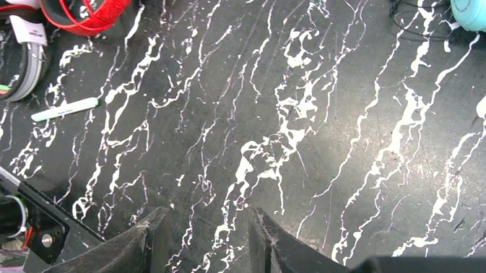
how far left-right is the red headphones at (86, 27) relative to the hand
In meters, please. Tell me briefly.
The off-center distance of the red headphones at (86, 27) from the gripper centerline is 0.166m left.
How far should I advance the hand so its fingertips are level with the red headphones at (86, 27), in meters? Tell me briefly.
The along-axis distance from the fingertips to the red headphones at (86, 27) works out to 0.327m.
